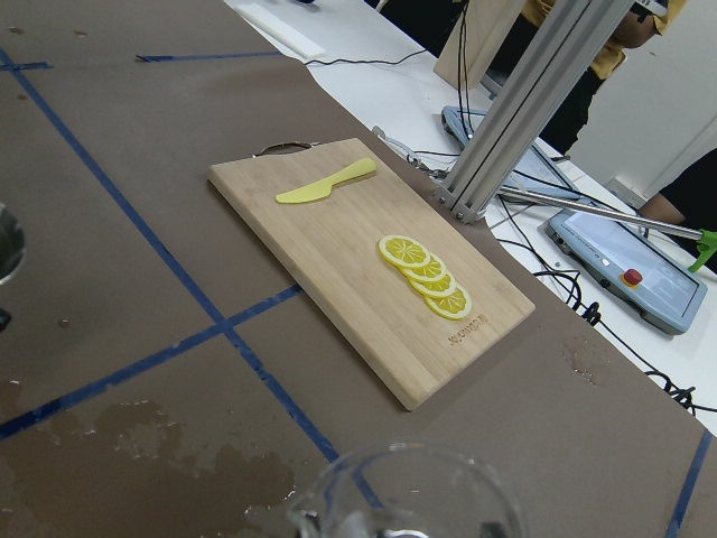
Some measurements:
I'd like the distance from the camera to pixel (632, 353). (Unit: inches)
It's 32.5 in away.

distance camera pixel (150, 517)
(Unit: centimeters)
The depth is 32.9 cm.

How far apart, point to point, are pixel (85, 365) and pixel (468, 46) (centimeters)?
117.4 cm or so.

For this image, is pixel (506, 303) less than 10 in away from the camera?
no

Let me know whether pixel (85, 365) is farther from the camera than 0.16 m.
yes

